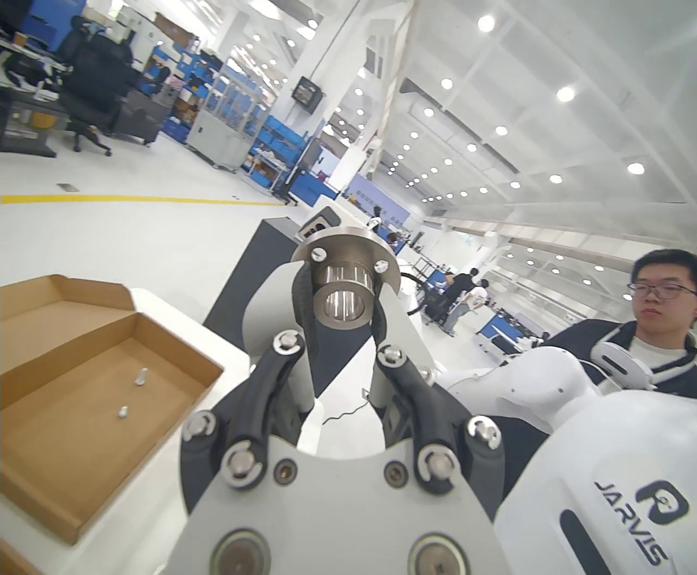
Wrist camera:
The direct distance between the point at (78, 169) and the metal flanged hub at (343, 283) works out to 3.36 meters.
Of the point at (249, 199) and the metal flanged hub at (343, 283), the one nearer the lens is the metal flanged hub at (343, 283).
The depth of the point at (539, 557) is 0.23 meters.
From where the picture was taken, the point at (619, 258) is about 4.68 meters away.
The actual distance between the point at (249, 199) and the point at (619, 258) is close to 7.25 meters.
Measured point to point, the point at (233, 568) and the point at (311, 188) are 6.62 meters apart.
